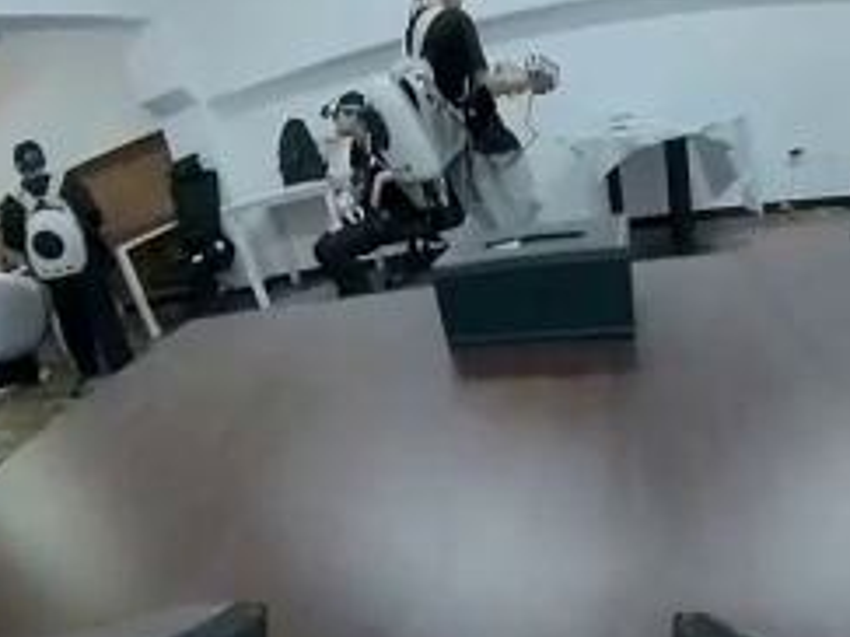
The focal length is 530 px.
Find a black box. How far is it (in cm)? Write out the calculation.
Location: (547, 285)
Edge pixels: (439, 293), (630, 279)
Apparent span = sqrt((630 - 439)**2 + (293 - 279)**2) = 192 px
Physical span ~ 19.4 cm
Depth = focal length * physical span / apparent span = 530 * 19.4 / 192 = 53.6 cm
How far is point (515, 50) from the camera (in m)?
2.426
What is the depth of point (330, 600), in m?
0.329
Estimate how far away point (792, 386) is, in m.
0.391
